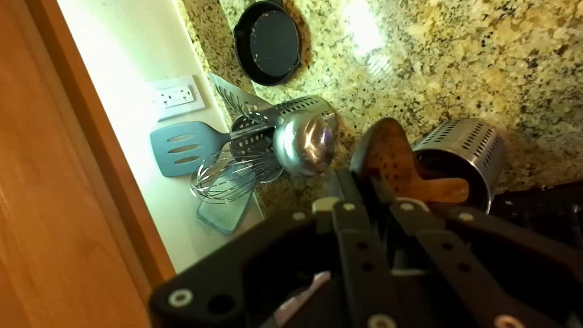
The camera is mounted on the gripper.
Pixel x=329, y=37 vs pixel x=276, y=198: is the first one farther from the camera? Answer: no
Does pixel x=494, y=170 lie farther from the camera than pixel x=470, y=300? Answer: yes
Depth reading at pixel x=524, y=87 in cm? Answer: 50.2cm
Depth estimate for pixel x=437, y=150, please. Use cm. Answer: 41.9cm
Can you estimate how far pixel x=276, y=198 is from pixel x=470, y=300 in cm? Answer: 68.5cm
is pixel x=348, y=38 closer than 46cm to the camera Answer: no
